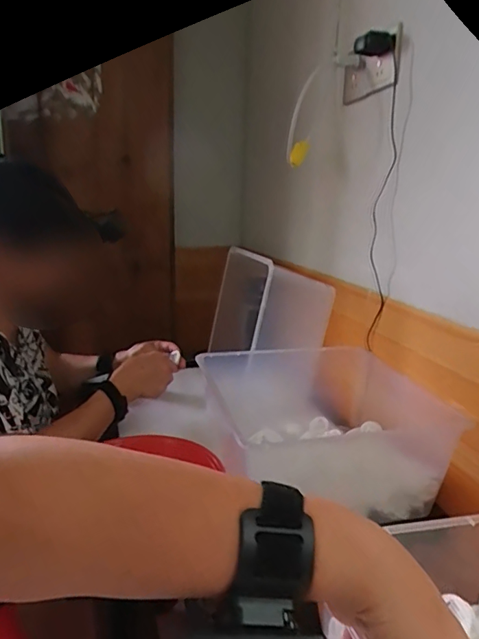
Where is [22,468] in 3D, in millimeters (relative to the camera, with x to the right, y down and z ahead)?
(-102, 69, 225)

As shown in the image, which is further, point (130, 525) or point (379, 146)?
point (379, 146)

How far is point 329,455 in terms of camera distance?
630 millimetres

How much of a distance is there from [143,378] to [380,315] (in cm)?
40.8

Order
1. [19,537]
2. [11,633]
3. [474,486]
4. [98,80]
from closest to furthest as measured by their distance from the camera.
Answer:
1. [19,537]
2. [474,486]
3. [11,633]
4. [98,80]

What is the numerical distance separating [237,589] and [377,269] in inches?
24.62

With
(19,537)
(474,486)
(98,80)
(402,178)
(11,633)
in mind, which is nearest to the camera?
(19,537)

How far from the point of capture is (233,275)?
1056mm

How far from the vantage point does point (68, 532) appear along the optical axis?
8.81 inches

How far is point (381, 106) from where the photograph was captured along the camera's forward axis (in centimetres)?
77.2

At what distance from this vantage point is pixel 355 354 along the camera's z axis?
0.811m

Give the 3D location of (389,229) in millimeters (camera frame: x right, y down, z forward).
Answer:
(238, -143, 764)

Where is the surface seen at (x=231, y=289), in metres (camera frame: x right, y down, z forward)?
(-0.018, -0.067, 1.083)

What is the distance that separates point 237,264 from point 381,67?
454 millimetres

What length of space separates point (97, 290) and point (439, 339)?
77.5 centimetres

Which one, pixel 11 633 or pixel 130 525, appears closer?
pixel 130 525

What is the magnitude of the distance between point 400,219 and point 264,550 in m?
0.656

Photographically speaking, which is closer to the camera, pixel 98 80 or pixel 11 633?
pixel 11 633

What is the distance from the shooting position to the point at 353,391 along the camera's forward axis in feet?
2.746

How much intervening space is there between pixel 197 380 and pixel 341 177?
54.1 cm

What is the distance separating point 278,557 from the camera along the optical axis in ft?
0.736

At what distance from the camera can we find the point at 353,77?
848 mm

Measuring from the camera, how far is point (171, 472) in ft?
0.788
